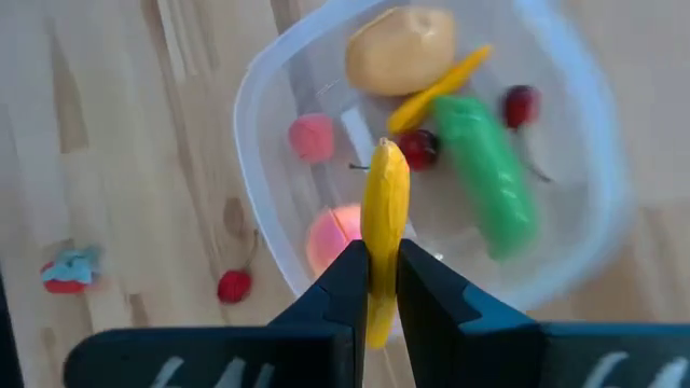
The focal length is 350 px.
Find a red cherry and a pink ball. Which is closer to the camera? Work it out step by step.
Red cherry: pixel (417, 143), depth ≈ 20.1 cm
Pink ball: pixel (309, 133), depth ≈ 22.3 cm
Depths: 20.1 < 22.3
Closer to the camera: red cherry
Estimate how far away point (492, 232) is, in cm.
18.0
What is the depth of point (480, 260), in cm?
21.4
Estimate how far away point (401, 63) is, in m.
0.185
